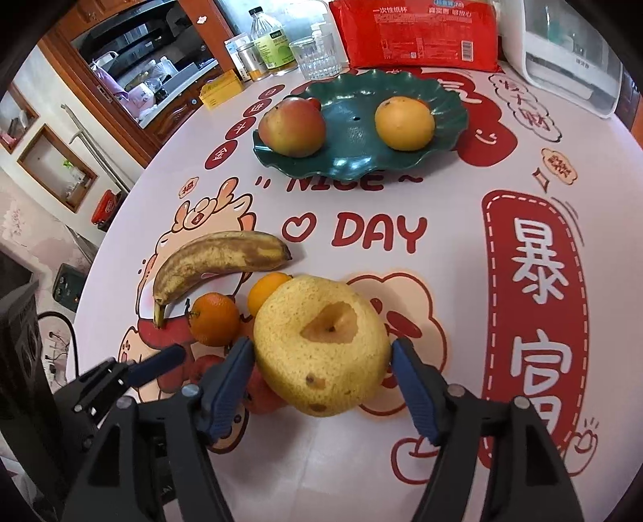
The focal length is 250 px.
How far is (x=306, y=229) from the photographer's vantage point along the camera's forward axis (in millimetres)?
197

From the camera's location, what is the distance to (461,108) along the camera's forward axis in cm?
17.8

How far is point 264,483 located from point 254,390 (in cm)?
8.1

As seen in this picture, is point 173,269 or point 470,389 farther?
point 173,269

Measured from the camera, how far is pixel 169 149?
0.422m

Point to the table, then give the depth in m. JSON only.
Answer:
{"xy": [461, 249], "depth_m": 0.152}

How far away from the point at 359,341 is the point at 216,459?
0.507ft

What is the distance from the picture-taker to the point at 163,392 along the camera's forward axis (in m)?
0.175

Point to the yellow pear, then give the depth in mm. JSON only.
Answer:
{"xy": [322, 349], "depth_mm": 99}

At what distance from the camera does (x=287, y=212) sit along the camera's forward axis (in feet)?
0.697

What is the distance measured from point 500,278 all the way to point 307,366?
137mm

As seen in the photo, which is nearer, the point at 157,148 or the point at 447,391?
the point at 447,391

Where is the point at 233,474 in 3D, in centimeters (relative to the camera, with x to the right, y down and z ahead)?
(-6.6, 14.8, 13.0)

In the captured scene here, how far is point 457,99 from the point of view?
18.5cm

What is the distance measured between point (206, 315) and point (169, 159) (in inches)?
16.87

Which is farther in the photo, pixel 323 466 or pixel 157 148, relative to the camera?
pixel 157 148

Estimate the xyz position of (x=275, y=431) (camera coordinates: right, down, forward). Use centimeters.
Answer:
(-3.2, 10.4, 13.8)

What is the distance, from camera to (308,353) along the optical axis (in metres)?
0.097

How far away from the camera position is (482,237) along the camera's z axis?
0.150 m

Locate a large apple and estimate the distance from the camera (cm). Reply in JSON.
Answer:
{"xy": [292, 129], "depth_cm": 19.2}

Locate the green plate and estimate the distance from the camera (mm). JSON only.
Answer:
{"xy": [361, 161], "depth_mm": 204}
